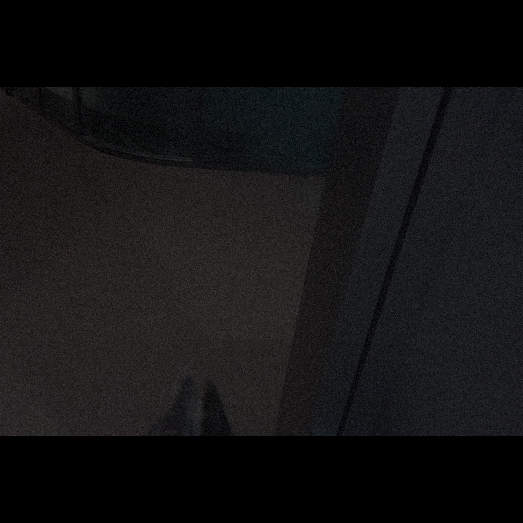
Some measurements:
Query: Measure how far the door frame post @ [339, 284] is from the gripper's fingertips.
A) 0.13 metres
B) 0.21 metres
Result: B)
